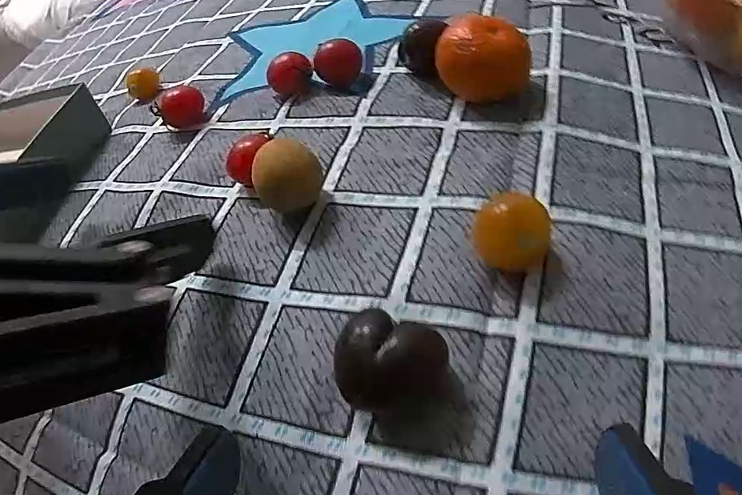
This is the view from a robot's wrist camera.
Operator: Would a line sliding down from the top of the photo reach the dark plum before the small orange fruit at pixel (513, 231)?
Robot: no
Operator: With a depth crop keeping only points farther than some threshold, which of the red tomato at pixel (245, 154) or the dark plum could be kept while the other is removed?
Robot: the red tomato
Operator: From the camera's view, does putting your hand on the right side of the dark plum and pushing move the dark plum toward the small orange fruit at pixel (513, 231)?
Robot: no
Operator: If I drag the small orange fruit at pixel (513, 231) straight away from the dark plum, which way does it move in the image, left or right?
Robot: right
